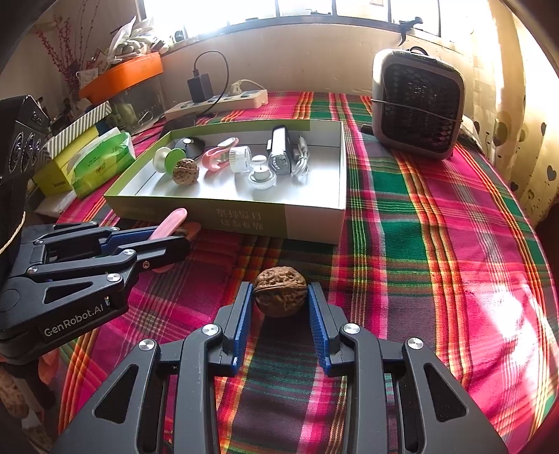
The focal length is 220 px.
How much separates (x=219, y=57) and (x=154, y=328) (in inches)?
25.02

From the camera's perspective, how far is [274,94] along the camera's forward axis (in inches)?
17.61

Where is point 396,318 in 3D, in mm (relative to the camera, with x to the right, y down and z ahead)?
(72, 52, 110)

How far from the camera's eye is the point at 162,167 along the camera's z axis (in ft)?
0.749

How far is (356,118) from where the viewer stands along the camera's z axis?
1.023ft

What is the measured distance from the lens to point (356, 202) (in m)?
0.176

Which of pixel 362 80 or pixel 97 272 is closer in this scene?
pixel 97 272

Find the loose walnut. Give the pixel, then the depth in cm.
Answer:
(280,291), 10.8 cm

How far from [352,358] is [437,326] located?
84 millimetres

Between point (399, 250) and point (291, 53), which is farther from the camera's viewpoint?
point (291, 53)

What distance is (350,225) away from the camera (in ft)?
0.526

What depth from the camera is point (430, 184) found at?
0.186 meters

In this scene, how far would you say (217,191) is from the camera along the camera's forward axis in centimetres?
20.4

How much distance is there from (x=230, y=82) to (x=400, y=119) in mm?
495

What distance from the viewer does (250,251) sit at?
15.4 cm

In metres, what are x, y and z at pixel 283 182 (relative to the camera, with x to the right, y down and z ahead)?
(0.005, -0.049, 0.199)

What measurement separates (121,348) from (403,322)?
193 millimetres

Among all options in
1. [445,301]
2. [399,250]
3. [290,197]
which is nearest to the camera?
[445,301]
